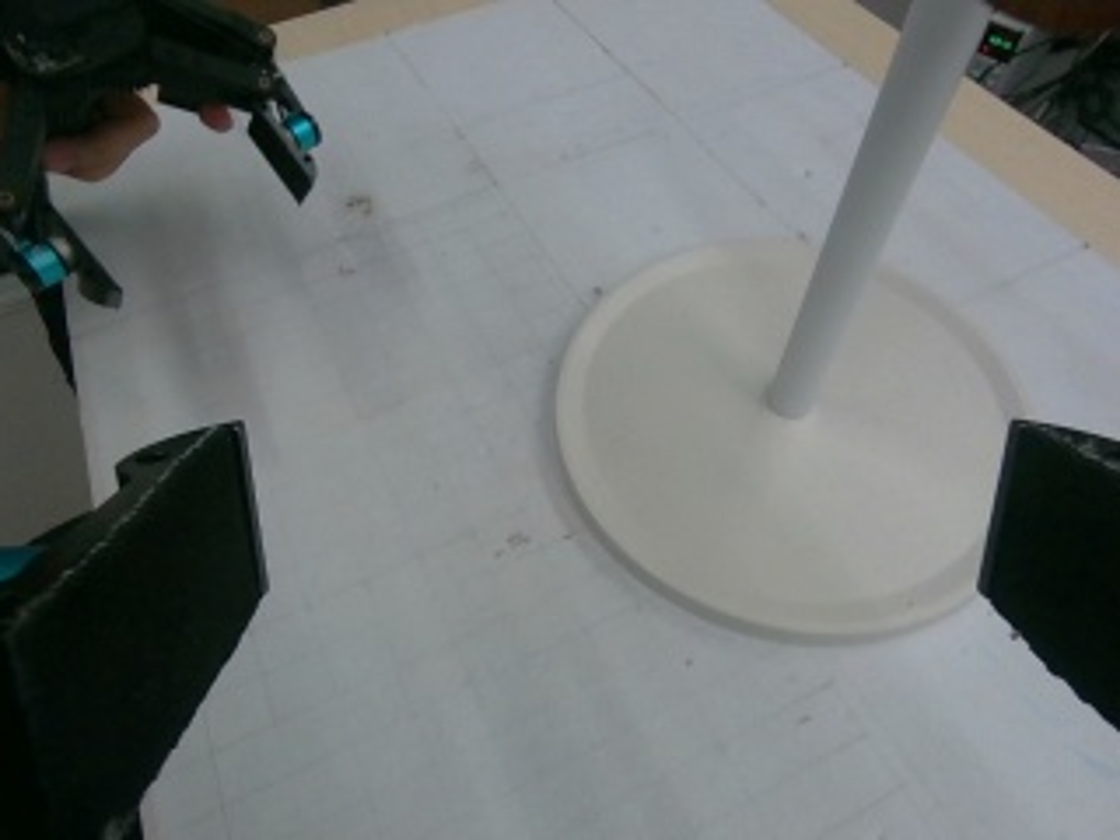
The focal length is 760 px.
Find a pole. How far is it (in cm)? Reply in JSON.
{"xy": [866, 194], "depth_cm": 24.9}
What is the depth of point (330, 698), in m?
0.284
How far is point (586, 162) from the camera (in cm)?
45.7
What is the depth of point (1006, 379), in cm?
33.9
